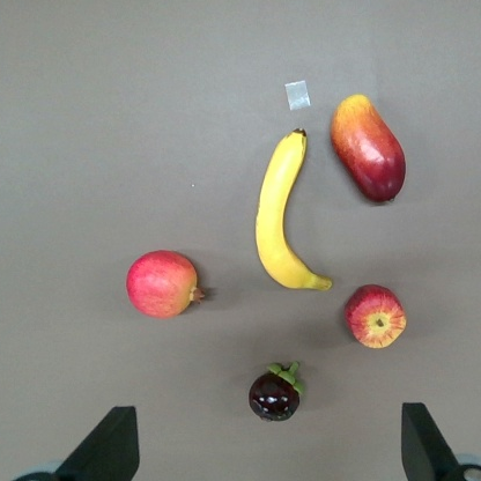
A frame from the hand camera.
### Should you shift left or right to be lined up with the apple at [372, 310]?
right

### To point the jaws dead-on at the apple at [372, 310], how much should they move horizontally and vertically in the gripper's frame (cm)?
right: 8.9 cm and down: 3.8 cm

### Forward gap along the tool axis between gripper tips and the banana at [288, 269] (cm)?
35.6 cm

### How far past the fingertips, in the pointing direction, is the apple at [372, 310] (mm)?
328 mm

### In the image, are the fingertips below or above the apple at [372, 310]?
below

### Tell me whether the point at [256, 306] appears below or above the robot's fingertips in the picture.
above

